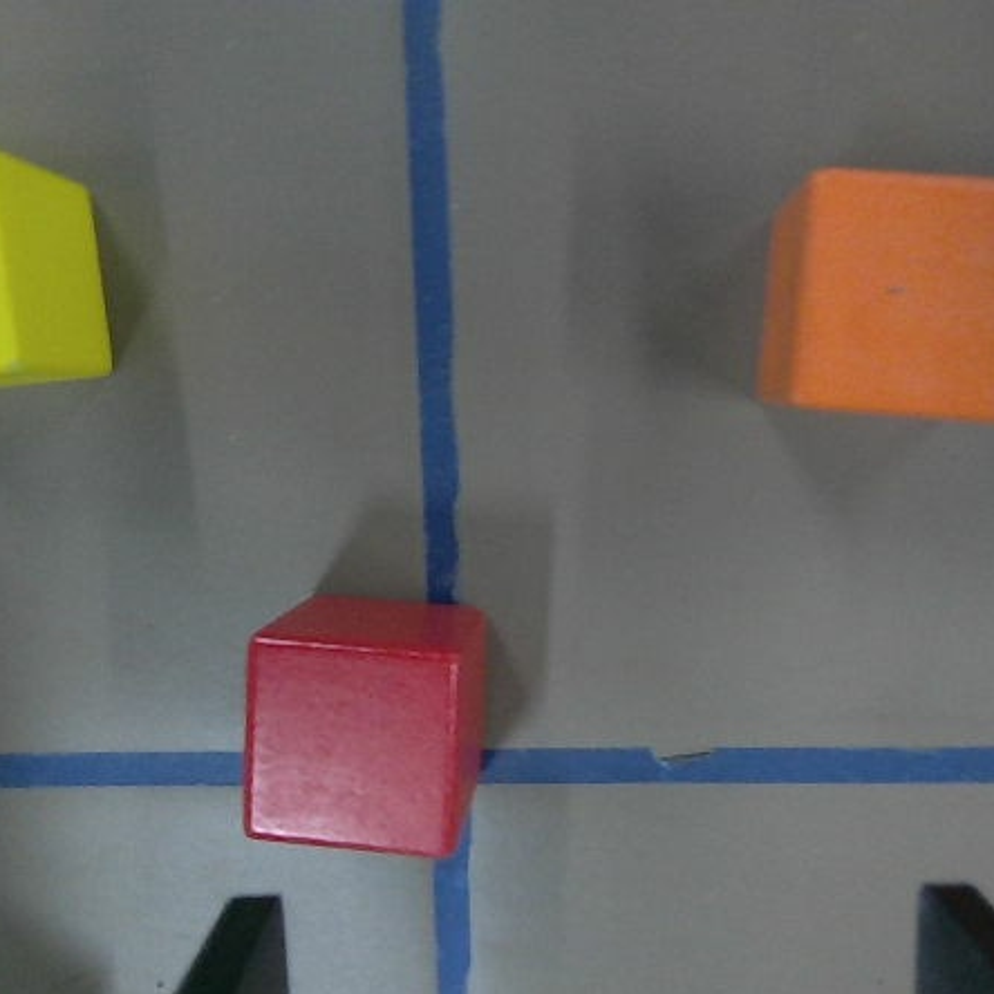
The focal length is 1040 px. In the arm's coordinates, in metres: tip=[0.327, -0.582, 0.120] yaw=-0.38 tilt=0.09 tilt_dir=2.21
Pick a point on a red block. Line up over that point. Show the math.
Red block: pixel (366, 688)
Where the gripper would land: (596, 721)
Error right in the picture ≈ -0.050 m
Error up in the picture ≈ 0.021 m
Picture right, in the arm's axes = (cos(yaw), sin(yaw)) = (cos(-0.38), sin(-0.38)) = (0.929, -0.371)
Picture up, in the arm's axes = (-sin(yaw), cos(yaw)) = (0.371, 0.929)
Move = error right · picture right + error up · picture up = -0.050 · (0.929, -0.371) + 0.021 · (0.371, 0.929) = (-0.039, 0.038) m
Goal = tip + move = (0.327, -0.582) + (-0.039, 0.038) = (0.288, -0.544) m
Distance to move = √((-0.039)² + 0.038²) = 0.054 m
Lined up to begin with (within 0.02 m)? 0.054 ≥ 0.02, so no
